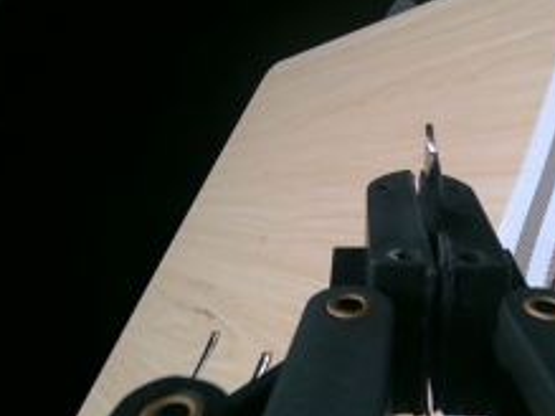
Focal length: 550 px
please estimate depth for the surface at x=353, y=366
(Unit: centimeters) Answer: 6.1 cm.
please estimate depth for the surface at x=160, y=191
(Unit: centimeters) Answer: 132.4 cm.
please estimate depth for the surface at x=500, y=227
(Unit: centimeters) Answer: 29.4 cm.
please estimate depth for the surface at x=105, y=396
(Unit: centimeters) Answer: 62.9 cm.
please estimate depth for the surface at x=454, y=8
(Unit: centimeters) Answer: 45.3 cm.
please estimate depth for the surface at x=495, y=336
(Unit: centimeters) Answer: 7.4 cm.
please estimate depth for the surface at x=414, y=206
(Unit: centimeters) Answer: 9.9 cm.
